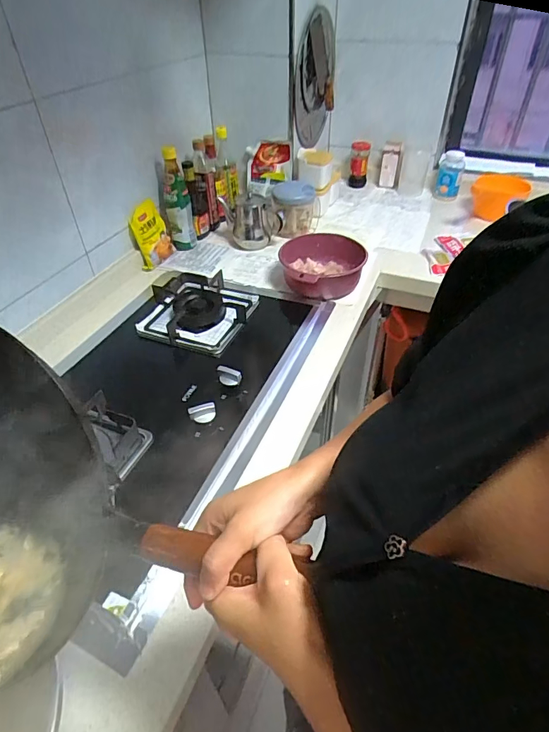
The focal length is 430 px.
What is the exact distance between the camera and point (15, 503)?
1.596 feet

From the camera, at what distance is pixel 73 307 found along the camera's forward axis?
3.151 ft

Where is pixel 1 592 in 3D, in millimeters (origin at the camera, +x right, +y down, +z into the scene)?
(-260, 216, 411)

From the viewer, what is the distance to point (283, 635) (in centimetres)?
26.7

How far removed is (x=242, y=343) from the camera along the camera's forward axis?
92.4 cm

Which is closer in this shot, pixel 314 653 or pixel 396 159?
pixel 314 653

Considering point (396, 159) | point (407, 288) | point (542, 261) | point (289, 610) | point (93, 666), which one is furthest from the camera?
point (396, 159)

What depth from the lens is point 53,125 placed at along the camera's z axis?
2.707 ft

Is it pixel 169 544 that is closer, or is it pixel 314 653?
pixel 314 653

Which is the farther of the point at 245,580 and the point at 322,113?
the point at 322,113

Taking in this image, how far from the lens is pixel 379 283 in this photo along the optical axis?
43.91 inches

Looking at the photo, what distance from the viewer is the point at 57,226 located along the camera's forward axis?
37.89 inches

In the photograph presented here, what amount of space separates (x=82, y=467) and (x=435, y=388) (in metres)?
0.41

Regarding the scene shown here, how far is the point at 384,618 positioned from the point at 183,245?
108.0cm

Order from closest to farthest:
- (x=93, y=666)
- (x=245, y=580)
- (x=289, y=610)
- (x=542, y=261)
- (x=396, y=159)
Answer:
(x=542, y=261) < (x=289, y=610) < (x=245, y=580) < (x=93, y=666) < (x=396, y=159)

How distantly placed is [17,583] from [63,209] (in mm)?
804

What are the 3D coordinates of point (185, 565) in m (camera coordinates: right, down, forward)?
(-0.066, 0.148, 0.322)

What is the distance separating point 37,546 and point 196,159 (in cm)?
105.3

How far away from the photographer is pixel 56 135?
842mm

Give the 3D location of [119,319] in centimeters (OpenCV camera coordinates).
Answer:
(-35.1, -10.6, 97.9)

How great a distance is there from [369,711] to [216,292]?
2.834 feet

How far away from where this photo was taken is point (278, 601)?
10.74 inches

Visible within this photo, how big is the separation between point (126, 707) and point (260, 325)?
68.9 cm
